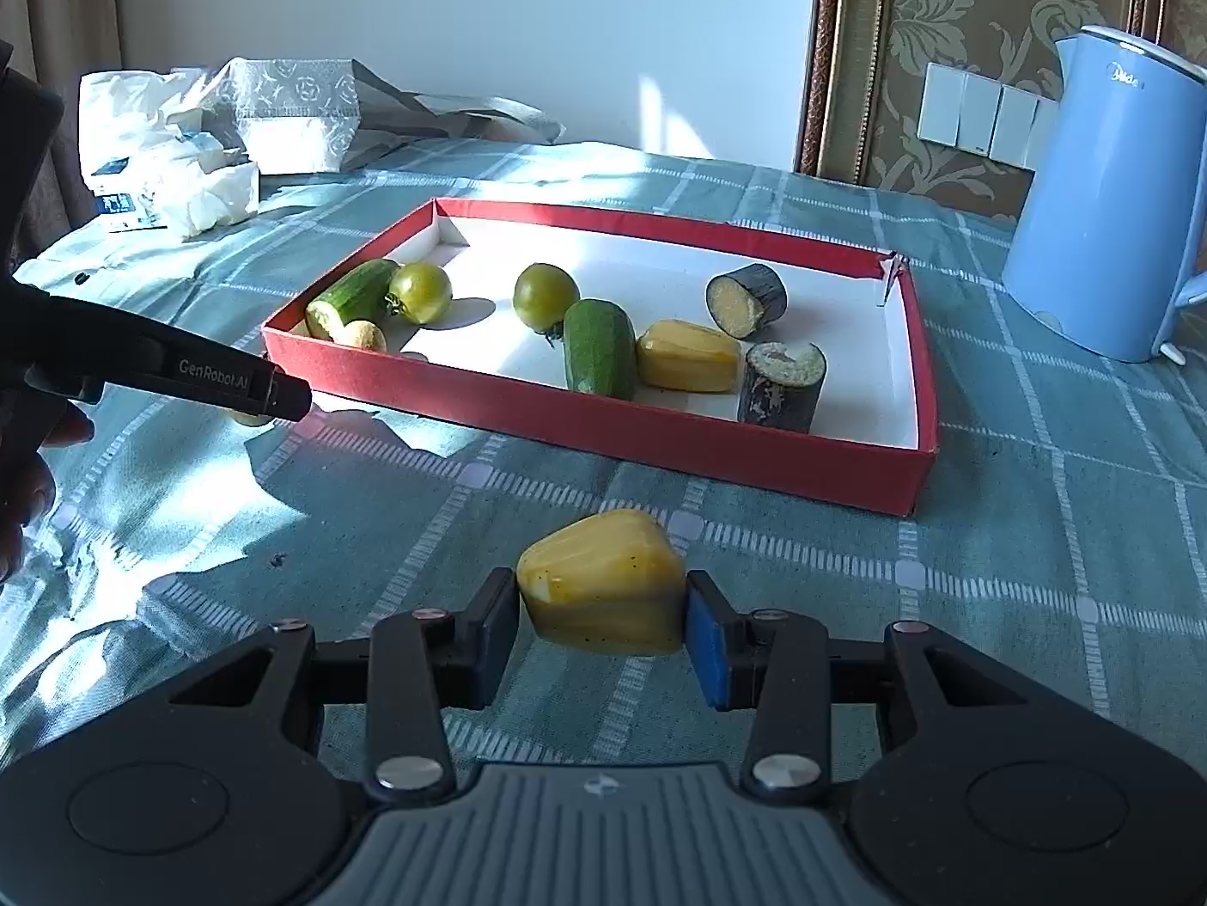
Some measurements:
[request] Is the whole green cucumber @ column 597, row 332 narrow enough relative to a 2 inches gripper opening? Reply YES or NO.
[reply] YES
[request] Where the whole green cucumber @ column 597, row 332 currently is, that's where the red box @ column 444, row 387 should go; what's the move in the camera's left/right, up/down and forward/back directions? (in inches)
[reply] right 2.6 inches; up 1.0 inches; forward 0.5 inches
